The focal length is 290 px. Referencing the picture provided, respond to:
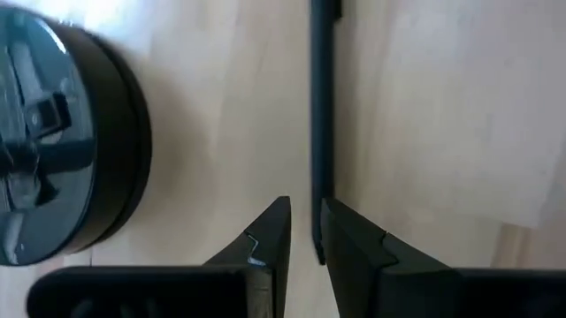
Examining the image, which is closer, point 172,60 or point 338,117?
point 338,117

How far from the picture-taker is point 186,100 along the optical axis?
0.466 feet

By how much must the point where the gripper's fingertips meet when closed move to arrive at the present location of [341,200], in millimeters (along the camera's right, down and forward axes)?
(14, -2, 15)

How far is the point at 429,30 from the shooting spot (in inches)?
4.38

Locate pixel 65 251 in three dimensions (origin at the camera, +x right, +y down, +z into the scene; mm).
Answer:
(-105, 43, 135)

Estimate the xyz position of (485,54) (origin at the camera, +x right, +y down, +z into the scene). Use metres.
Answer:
(0.076, -0.040, 0.107)

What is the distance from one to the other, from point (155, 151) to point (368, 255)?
0.409ft

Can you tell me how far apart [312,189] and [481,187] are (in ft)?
0.216

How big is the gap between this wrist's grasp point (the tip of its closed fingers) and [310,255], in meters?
0.031

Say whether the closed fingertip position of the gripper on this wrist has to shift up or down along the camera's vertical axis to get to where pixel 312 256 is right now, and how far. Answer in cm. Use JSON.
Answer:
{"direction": "down", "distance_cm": 2.4}

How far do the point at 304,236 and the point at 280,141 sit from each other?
0.044 m

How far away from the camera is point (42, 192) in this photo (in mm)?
131

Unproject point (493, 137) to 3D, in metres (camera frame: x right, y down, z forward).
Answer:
(0.079, -0.009, 0.108)

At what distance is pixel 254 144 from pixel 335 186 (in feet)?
0.138

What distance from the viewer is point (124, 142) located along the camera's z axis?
0.436 ft

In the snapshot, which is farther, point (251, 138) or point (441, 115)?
point (251, 138)

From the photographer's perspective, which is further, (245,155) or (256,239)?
(245,155)

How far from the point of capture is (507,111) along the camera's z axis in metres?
0.106

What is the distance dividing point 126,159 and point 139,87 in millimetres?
41

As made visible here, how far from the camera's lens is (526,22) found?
103 millimetres

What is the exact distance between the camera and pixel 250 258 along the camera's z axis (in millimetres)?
61

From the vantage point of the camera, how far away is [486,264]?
0.363ft

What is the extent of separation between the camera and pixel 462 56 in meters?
0.109

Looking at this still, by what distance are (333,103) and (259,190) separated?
0.052 m

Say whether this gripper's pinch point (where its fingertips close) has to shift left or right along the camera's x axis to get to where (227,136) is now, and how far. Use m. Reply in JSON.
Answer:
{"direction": "left", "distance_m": 0.038}

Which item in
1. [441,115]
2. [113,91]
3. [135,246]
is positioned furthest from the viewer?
[135,246]

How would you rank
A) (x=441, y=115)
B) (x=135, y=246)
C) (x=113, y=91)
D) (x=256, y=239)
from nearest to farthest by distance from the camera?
1. (x=256, y=239)
2. (x=441, y=115)
3. (x=113, y=91)
4. (x=135, y=246)
